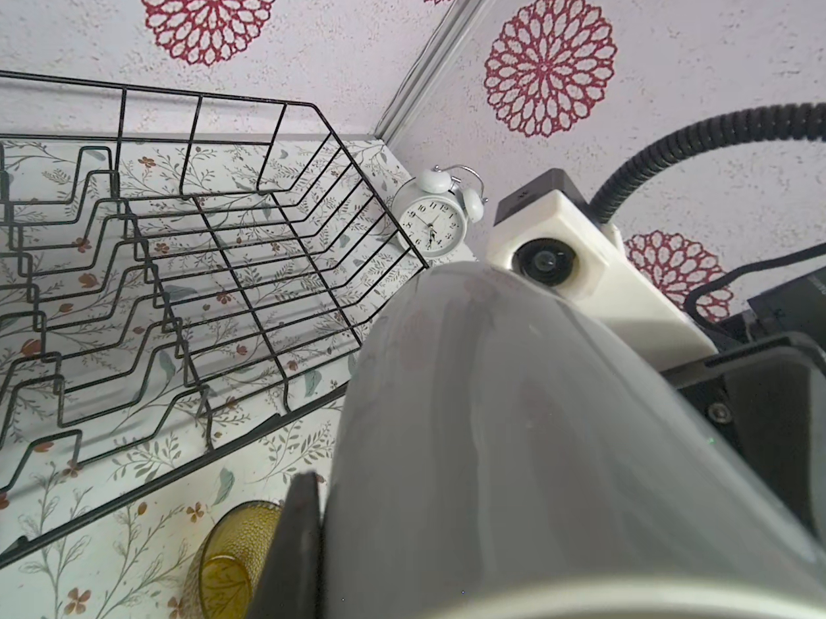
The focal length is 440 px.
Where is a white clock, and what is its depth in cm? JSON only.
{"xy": [439, 204], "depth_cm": 62.0}
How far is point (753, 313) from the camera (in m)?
0.18
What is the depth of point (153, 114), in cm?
55.8
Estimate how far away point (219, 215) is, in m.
0.52
